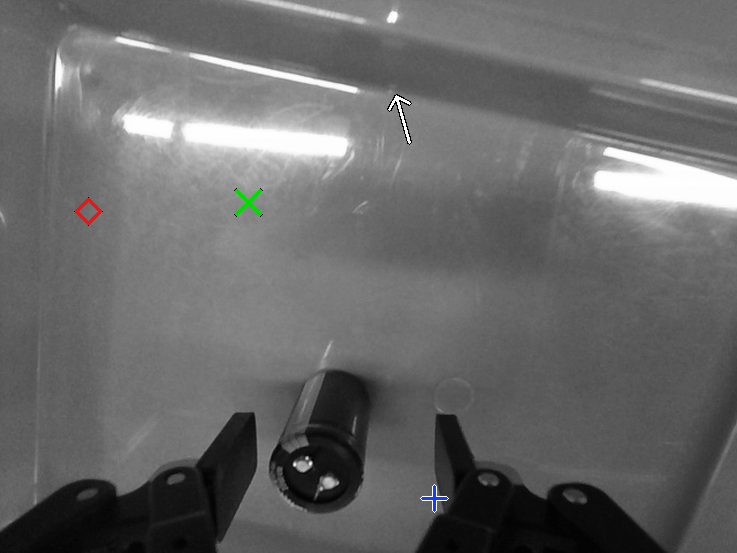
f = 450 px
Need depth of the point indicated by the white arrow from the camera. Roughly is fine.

16 centimeters

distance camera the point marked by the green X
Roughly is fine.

17 centimeters

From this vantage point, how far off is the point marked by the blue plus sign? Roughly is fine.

19 centimeters

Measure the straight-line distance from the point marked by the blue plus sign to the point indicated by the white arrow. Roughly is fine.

17 centimeters

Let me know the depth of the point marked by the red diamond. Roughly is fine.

17 centimeters

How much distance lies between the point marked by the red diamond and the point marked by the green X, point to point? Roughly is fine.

6 centimeters

